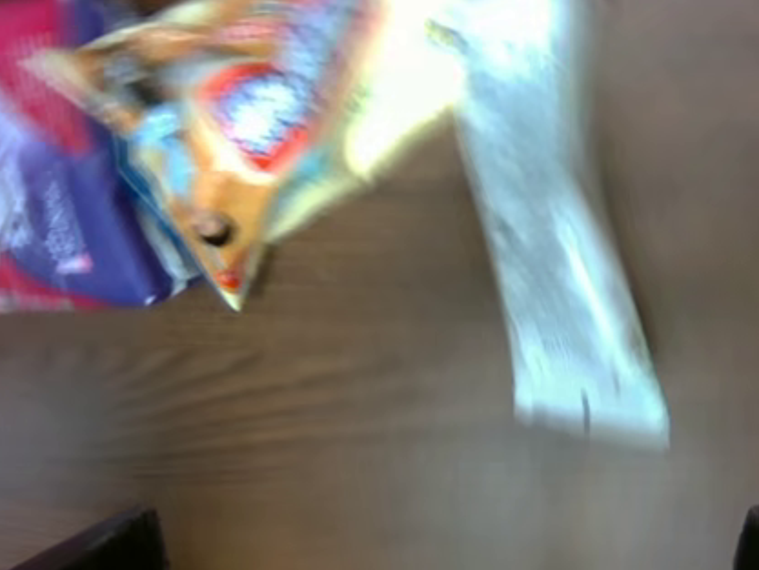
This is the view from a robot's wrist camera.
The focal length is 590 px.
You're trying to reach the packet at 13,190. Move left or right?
Left

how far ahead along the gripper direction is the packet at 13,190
184 millimetres

